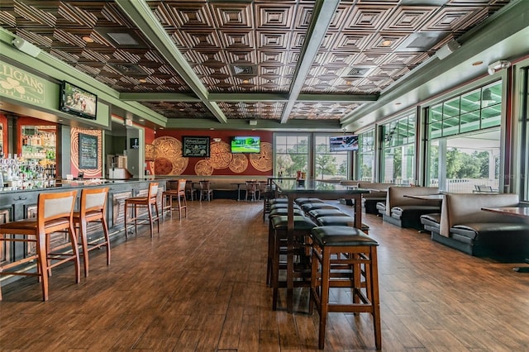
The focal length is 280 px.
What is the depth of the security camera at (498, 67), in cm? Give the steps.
Edges: (487, 72), (510, 61)
True size ≈ 41.6 cm
Apparent size = √((510 - 487)² + (72 - 61)²) = 25 px
Depth = focal length · true size / apparent size = 280 · 41.6 / 25 = 465.9 cm
